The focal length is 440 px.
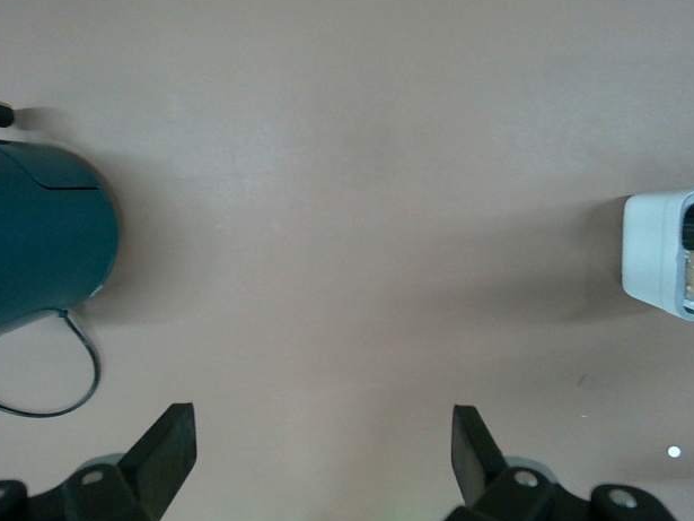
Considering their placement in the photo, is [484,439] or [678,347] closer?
[484,439]

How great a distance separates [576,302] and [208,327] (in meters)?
0.526

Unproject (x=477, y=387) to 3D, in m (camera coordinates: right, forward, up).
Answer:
(0.192, 0.633, -0.185)

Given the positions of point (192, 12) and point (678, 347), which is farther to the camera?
point (678, 347)

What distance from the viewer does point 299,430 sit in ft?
2.127

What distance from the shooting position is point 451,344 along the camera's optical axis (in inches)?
24.59

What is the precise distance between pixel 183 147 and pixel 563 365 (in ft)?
2.023

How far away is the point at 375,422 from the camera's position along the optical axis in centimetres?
64.4

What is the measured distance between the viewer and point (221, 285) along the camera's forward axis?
0.619 metres

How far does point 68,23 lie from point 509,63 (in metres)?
0.575

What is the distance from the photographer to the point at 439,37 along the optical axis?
56.5 centimetres

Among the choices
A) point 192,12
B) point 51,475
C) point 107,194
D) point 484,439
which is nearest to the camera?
point 484,439

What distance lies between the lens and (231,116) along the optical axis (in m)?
0.585

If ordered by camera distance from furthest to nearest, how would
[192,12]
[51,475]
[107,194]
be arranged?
[51,475] → [107,194] → [192,12]

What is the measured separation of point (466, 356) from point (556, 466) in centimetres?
22.8

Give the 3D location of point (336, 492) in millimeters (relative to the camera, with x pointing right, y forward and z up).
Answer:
(-16, 663, -356)

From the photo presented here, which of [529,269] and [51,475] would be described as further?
[51,475]

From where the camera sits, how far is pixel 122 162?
0.596m

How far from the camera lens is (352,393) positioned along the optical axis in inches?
25.13

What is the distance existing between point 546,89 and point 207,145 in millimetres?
457

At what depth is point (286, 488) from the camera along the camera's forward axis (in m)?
0.663

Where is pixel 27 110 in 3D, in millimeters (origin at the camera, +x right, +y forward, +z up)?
(-428, 589, 201)

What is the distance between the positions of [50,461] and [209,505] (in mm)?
252
